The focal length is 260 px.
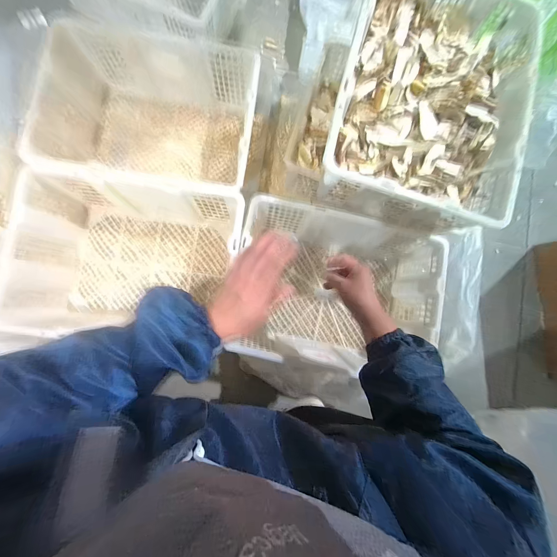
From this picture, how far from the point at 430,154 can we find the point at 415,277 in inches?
11.61

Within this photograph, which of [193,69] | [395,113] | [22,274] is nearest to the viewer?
[395,113]

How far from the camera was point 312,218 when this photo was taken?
605mm

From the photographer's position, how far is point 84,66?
2.109 feet

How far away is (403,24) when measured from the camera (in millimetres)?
510

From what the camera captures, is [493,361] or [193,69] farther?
[493,361]

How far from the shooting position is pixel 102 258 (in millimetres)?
682

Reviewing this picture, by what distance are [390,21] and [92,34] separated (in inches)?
26.54

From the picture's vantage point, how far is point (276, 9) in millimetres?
803

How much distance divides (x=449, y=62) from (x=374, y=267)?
17.91 inches

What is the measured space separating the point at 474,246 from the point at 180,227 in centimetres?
80.2

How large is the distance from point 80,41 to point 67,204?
38.2 cm

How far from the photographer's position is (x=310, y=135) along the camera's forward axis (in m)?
0.632

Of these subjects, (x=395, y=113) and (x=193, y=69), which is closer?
(x=395, y=113)

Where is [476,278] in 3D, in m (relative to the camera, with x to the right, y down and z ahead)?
(0.520, 0.000, 0.681)

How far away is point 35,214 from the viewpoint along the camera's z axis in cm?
60.6

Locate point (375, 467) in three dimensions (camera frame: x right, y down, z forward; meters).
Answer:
(0.125, 0.244, 0.336)

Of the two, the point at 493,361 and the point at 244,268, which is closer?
the point at 244,268

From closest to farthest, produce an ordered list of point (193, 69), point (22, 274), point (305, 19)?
point (22, 274)
point (193, 69)
point (305, 19)

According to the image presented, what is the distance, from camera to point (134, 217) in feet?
2.279

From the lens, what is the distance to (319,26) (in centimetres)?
74.4

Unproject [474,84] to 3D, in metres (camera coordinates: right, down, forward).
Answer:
(0.387, -0.384, 0.514)

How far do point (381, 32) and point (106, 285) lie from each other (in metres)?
0.833
